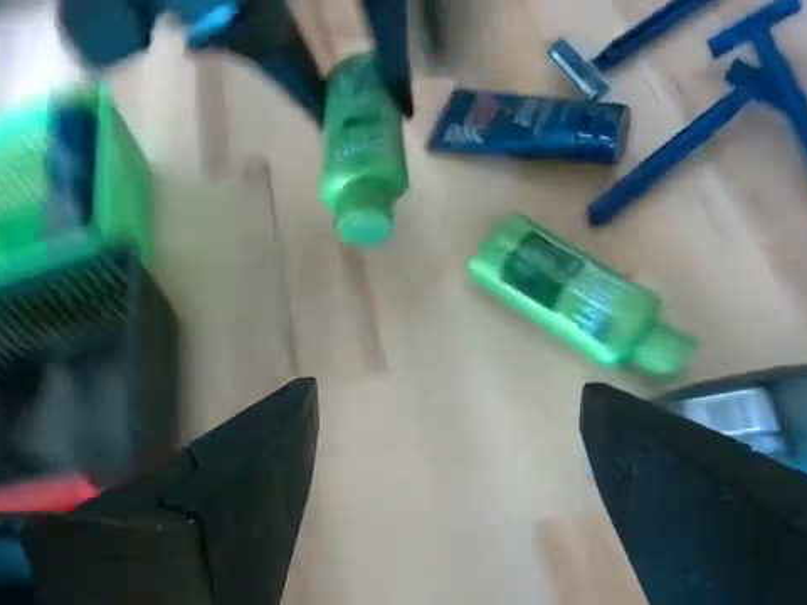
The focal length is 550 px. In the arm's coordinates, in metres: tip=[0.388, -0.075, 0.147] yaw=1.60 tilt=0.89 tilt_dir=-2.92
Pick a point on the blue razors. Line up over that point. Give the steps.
Blue razors: at (717, 115)
Spot straight below the gripper: (505, 520)
Error right in the image ≈ 0.129 m
Error up in the image ≈ 0.189 m
Image right, in the arm's axes = (cos(yaw), sin(yaw)) = (cos(1.60), sin(1.60)) = (-0.029, 1.000)
Image up, in the arm's axes = (-sin(yaw), cos(yaw)) = (-1.000, -0.029)
Move = error right · image right + error up · image up = 0.129 · (-0.029, 1.000) + 0.189 · (-1.000, -0.029) = (-0.193, 0.124) m
New position = tip + move = (0.388, -0.075) + (-0.193, 0.124) = (0.195, 0.049) m
Distance to move = √((-0.193)² + 0.124²) = 0.229 m
Lined up already (within 0.02 m)? 0.229 ≥ 0.02, so no
